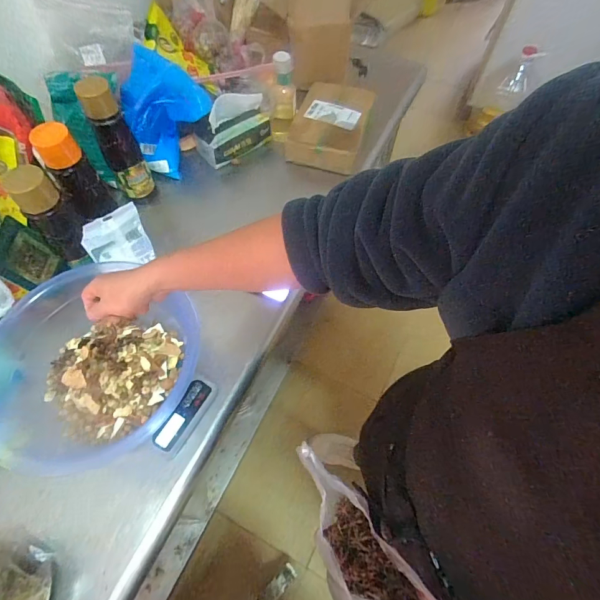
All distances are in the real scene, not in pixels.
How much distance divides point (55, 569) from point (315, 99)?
0.96 metres

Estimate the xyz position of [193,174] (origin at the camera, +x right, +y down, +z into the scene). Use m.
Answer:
(-0.244, -0.289, 0.866)

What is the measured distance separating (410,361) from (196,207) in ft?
3.02

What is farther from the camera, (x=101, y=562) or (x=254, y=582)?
(x=254, y=582)

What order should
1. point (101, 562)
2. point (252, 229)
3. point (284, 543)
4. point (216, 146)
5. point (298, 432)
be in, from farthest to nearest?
1. point (298, 432)
2. point (284, 543)
3. point (216, 146)
4. point (101, 562)
5. point (252, 229)

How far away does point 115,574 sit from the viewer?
0.53 metres

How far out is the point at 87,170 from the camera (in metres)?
0.64

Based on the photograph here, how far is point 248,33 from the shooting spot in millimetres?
880

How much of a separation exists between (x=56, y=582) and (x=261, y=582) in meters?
0.73

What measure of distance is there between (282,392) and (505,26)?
1.40 metres

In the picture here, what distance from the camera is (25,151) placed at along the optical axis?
659 millimetres

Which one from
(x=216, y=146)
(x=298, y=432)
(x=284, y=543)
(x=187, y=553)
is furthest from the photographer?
(x=298, y=432)

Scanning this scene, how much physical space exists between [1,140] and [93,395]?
0.50 metres

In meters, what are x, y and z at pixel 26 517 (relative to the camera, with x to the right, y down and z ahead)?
(-0.393, 0.313, 0.541)

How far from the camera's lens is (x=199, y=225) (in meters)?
0.89

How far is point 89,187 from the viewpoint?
65.1cm

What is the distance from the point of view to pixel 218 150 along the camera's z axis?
84.3cm

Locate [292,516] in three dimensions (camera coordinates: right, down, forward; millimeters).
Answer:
(-25, 687, 1194)

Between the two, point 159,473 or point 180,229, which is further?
point 180,229

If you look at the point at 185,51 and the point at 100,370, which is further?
the point at 185,51

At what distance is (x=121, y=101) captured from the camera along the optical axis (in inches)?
30.69

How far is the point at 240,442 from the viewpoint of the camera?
1140 millimetres

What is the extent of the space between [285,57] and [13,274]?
649mm
